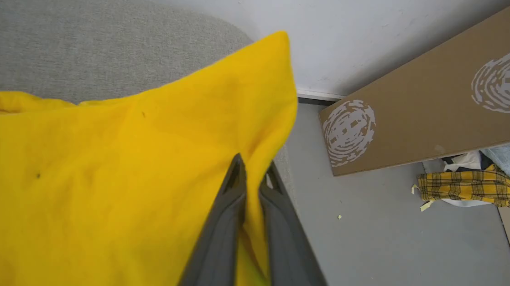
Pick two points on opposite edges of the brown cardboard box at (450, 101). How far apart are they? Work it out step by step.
Physical size ≈ 24.1 cm
Opposite edges: (424, 54), (477, 149)
Apparent size = √((477 - 424)² + (149 - 54)²) = 109 px
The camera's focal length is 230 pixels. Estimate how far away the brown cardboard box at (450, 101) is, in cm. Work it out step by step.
Depth = focal length · physical size / apparent size = 230 · 24.1 / 109 = 50.9 cm
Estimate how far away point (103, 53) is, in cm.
21.5
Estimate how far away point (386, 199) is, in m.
0.86
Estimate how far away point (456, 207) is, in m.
1.03
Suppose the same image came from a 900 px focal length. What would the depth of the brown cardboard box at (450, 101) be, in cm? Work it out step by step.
Depth = focal length · physical size / apparent size = 900 · 24.1 / 109 = 199.0 cm
